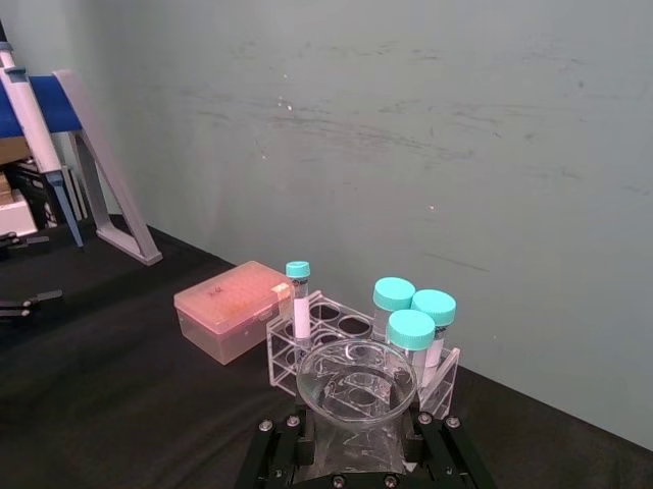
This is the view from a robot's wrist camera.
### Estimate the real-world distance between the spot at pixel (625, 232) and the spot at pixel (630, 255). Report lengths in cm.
Approximately 3.3 cm

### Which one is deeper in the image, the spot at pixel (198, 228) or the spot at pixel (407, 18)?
The spot at pixel (198, 228)

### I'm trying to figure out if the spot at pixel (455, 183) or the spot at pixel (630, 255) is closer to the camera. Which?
The spot at pixel (630, 255)

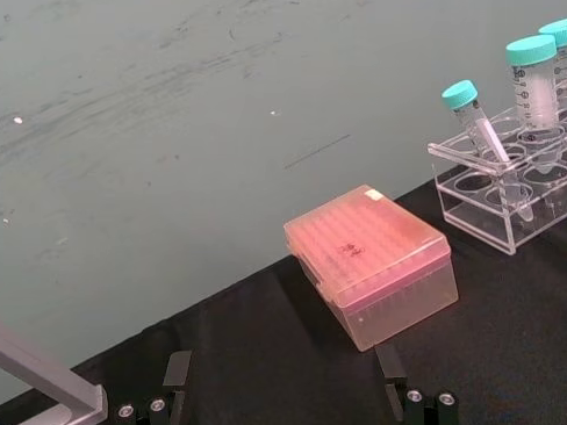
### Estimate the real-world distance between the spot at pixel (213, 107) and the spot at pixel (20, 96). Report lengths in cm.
Approximately 25.2 cm

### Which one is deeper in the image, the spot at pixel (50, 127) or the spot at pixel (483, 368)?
The spot at pixel (50, 127)

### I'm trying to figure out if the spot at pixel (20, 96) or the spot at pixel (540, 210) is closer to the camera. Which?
The spot at pixel (540, 210)

